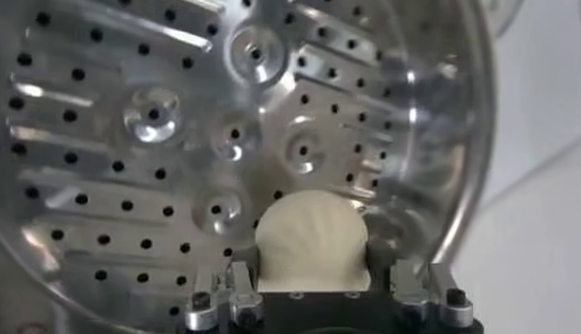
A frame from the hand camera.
In this image, the depth of the perforated tray at (155,121) is roughly 230 mm.
The point at (156,301) has a depth from the camera of 254 mm.
Depth comparison of the point at (100,122) and the point at (301,35): the farther is the point at (301,35).
Between the point at (323,44) and the point at (52,189), the nearer to the camera turns out to be the point at (52,189).
The point at (473,215) appears at a camera distance of 251 mm.
